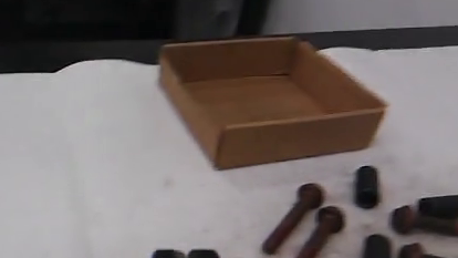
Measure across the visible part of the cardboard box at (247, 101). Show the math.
Physical size ≈ 17.3 cm
Endpoints: (177, 108), (370, 91)
Size in pixels = sqrt((370 - 177)^2 + (108 - 91)^2) = 194 px
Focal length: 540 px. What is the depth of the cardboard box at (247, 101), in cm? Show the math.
Depth = focal length * physical size / size in pixels = 540 * 17.3 / 194 = 48.2 cm
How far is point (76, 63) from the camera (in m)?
0.543
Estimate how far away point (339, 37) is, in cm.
68.3
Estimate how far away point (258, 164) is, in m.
0.427
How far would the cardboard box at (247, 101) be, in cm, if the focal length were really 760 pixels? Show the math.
Depth = focal length * physical size / size in pixels = 760 * 17.3 / 194 = 67.8 cm
